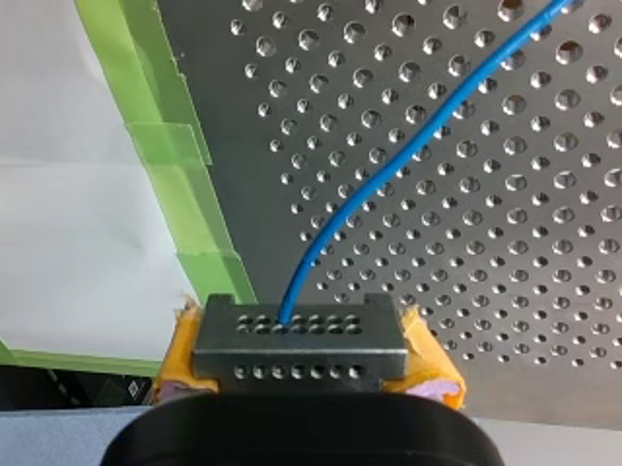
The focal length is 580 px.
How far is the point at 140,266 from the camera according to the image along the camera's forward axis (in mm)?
394

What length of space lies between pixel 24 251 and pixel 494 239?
0.332 metres

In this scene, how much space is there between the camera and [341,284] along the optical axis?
0.354 meters

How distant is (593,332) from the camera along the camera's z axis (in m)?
0.328

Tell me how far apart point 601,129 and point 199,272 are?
0.244 meters

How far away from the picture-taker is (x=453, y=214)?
29.9 centimetres

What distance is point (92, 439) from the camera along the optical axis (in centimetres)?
49.5

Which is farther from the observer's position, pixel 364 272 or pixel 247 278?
pixel 247 278

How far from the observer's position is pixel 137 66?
0.286 m

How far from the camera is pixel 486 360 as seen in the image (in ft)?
1.200

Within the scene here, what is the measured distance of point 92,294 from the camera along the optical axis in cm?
43.5

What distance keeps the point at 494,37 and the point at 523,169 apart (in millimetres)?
65

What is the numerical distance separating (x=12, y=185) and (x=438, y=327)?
0.950 feet

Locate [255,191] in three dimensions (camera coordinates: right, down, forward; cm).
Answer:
(-3.0, -2.3, 32.1)

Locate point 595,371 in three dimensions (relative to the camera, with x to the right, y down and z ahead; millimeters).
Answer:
(166, 81, 348)

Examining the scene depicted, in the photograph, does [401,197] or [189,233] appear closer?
[401,197]

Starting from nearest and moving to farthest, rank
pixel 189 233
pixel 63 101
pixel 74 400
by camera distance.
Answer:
pixel 63 101
pixel 189 233
pixel 74 400

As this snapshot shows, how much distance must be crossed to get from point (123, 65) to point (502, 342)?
0.859ft

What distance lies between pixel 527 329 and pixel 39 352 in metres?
0.415

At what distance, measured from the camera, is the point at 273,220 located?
0.332 metres

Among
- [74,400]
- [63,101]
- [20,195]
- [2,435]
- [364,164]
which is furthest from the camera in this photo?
[74,400]

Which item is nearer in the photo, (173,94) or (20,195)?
(173,94)

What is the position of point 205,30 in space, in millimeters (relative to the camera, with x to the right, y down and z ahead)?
(-47, -91, 263)
